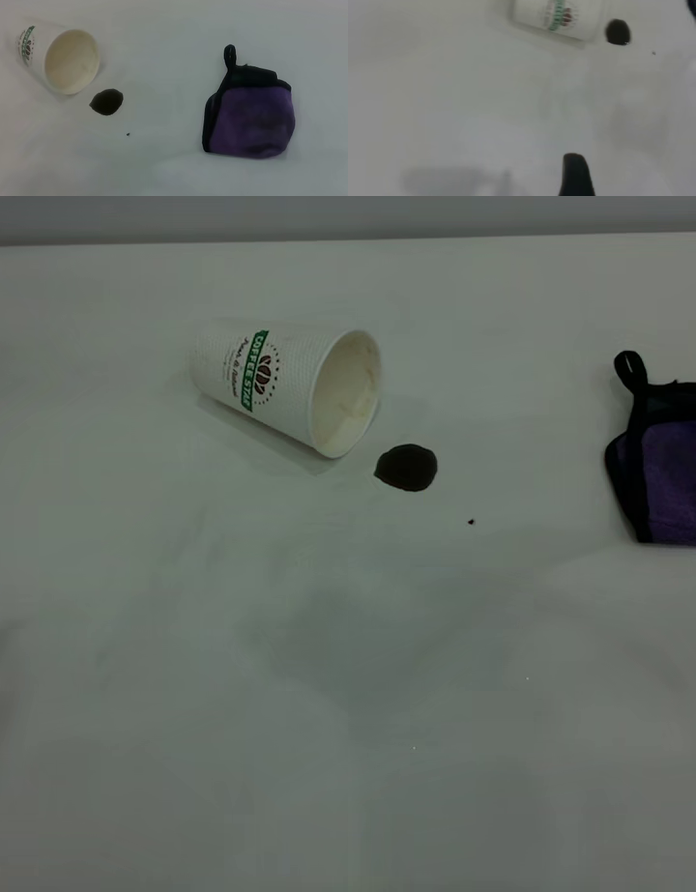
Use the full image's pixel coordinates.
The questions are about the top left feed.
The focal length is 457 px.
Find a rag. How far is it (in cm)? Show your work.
Pixel: (252, 120)
Opposite edges: (211, 95), (295, 124)
Size in the image = sqrt((295 - 211)**2 + (124 - 95)**2) = 89 px
True size ~ 11.5 cm
Distance = focal length * true size / size in the image = 457 * 11.5 / 89 = 59.1 cm
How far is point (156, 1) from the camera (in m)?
0.710
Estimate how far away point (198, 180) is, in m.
0.545
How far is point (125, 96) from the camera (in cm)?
62.1
